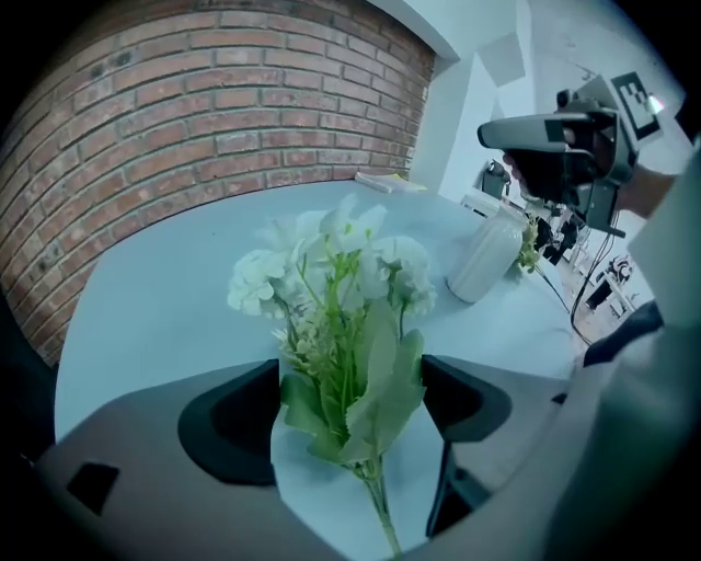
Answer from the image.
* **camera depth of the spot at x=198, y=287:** 16.6 cm
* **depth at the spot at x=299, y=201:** 38.6 cm
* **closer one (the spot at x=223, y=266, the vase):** the vase
